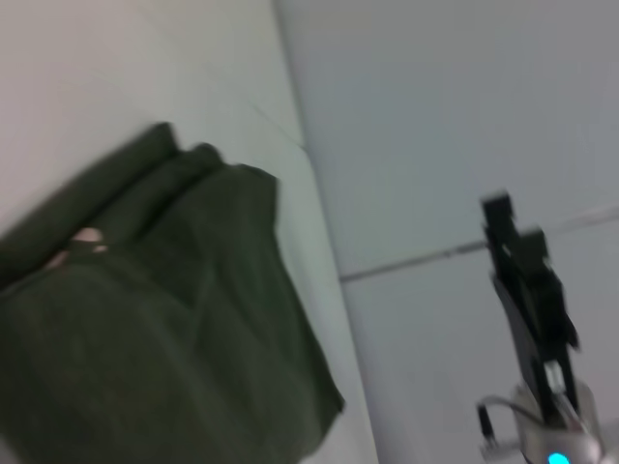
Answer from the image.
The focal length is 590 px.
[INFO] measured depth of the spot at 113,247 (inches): 12.2
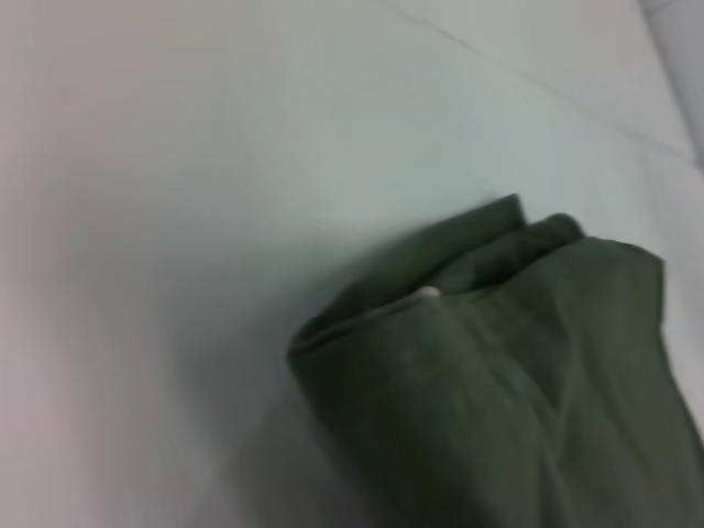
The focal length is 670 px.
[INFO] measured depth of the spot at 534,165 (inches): 17.0
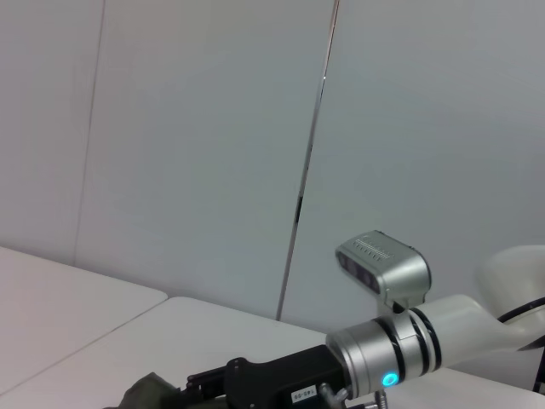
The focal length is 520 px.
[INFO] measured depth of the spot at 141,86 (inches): 33.0
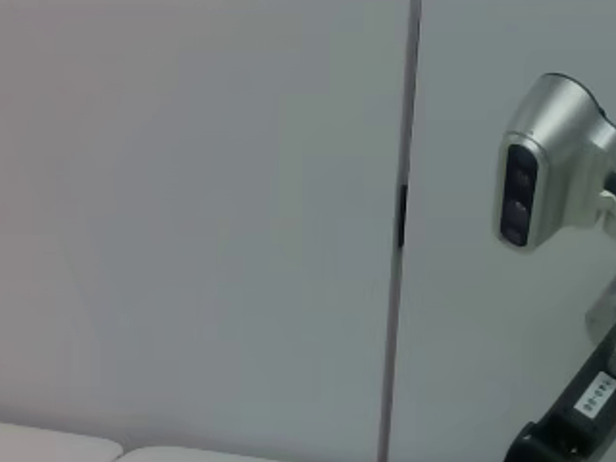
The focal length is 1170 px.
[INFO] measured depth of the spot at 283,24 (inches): 30.5
